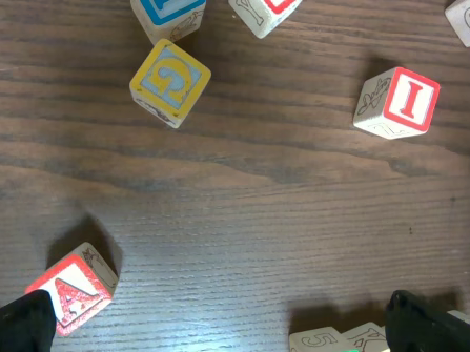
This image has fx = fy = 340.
If the block @ x=170, y=79 shifted slightly right in the frame, would the horizontal distance between the block @ x=170, y=79 and the cube @ x=80, y=282 shrink?
(1) yes
(2) no

2

Is the cube @ x=80, y=282 neither left of the centre nor in the exact middle of the photo?
(1) yes
(2) no

2

